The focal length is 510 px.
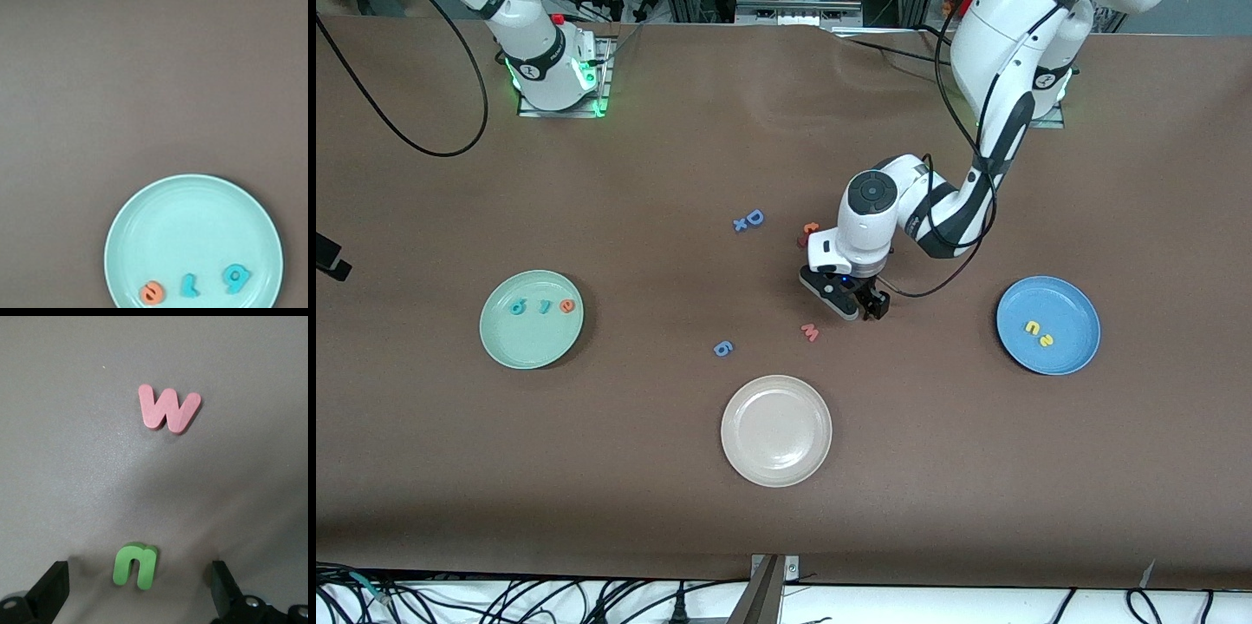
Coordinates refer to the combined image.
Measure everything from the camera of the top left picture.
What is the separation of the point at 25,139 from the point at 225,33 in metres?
0.26

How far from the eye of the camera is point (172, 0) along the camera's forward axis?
574 mm

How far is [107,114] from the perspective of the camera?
23.47 inches

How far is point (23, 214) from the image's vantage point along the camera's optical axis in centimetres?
62.4

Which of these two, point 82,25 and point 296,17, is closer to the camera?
point 296,17

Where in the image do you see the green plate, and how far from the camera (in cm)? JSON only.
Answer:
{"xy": [195, 221], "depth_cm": 57.6}

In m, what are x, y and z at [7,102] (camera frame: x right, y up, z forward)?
(-0.168, 0.060, 0.621)

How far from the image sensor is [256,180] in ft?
1.85

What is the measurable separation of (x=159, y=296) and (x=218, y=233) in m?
0.10

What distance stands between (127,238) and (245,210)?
0.14 m

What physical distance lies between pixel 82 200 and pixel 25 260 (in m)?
0.10

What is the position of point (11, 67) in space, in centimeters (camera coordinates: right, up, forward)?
(-16.3, 10.1, 61.8)

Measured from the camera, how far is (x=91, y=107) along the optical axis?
1.968ft

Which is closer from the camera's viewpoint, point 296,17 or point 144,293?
point 296,17

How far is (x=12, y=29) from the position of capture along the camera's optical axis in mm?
616

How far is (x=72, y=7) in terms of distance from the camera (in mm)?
599

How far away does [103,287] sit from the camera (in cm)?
60.7
